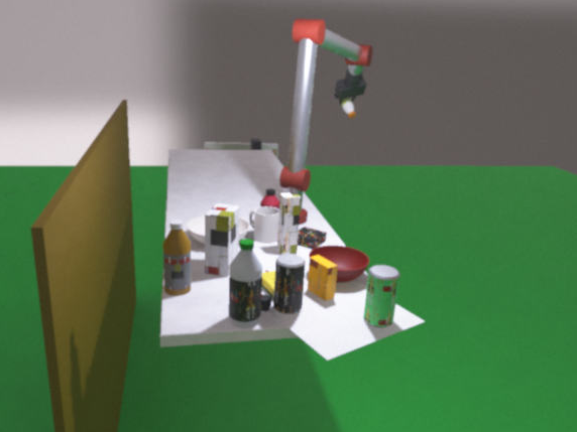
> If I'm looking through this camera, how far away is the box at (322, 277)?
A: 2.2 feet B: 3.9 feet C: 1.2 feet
B: 3.9 feet
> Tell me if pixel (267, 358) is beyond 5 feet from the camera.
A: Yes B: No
A: Yes
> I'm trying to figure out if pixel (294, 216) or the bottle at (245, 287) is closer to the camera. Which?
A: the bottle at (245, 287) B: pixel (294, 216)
A: the bottle at (245, 287)
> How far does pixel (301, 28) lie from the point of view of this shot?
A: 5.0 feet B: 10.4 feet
A: 5.0 feet
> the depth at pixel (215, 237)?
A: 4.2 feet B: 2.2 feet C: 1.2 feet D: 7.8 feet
A: 4.2 feet
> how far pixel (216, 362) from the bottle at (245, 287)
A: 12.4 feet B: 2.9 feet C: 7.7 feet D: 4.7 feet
D: 4.7 feet
